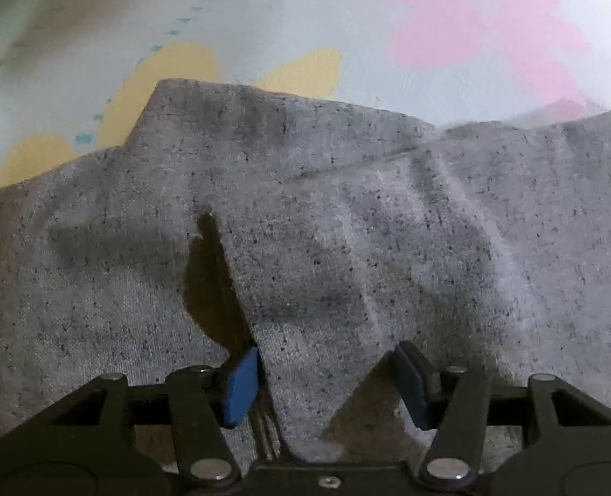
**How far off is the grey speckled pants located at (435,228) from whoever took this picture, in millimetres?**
157 mm

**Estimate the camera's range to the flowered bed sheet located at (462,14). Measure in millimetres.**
295 mm

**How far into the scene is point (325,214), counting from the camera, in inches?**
6.0 in

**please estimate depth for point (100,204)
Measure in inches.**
6.1 in

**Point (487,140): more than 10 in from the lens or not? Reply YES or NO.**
NO

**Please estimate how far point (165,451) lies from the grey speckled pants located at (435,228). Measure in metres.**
0.134 m

